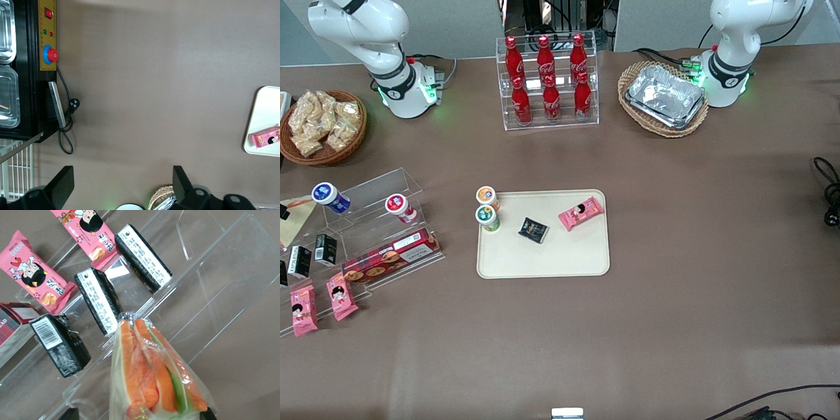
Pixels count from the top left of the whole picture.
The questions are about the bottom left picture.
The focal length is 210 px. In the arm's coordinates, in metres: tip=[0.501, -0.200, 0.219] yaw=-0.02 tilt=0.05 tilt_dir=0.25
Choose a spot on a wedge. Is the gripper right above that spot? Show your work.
Wedge: pixel (152, 395)
Going straight down, the gripper lands at: (141, 409)
Offset right in the image ≈ 0.008 m
Offset up in the image ≈ 0.018 m
Image right, in the arm's axes = (cos(yaw), sin(yaw)) = (cos(-0.02), sin(-0.02)) = (1.000, -0.020)
Image up, in the arm's axes = (-sin(yaw), cos(yaw)) = (0.020, 1.000)
Move = offset right × image right + offset up × image up = 0.008 × (1.000, -0.020) + 0.018 × (0.020, 1.000) = (0.008, 0.018) m
New position = tip + move = (0.501, -0.200) + (0.008, 0.018) = (0.509, -0.182) m
Length of the move = √(0.008² + 0.018²) = 0.01970 m
Lined up (within 0.02 m)? 0.01970 < 0.02, so yes
